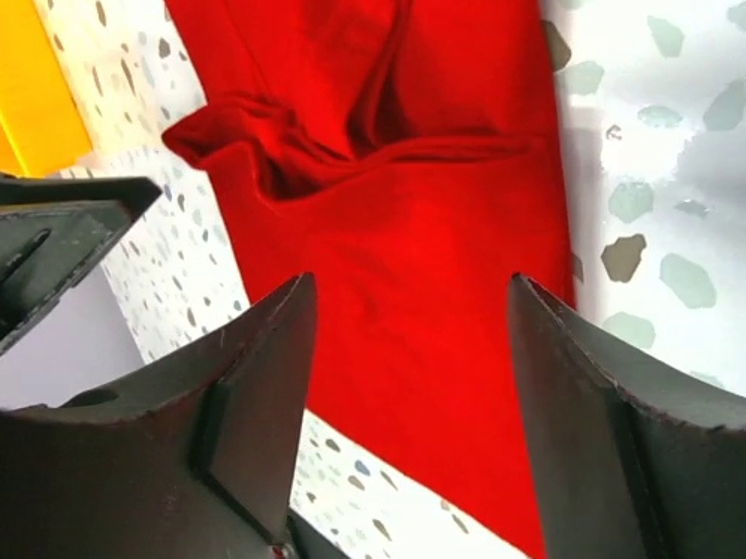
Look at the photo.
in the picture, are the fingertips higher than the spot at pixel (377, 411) yep
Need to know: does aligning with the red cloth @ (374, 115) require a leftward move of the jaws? yep
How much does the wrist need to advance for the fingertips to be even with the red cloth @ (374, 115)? 8.0 centimeters
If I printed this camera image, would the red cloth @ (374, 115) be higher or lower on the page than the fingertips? higher
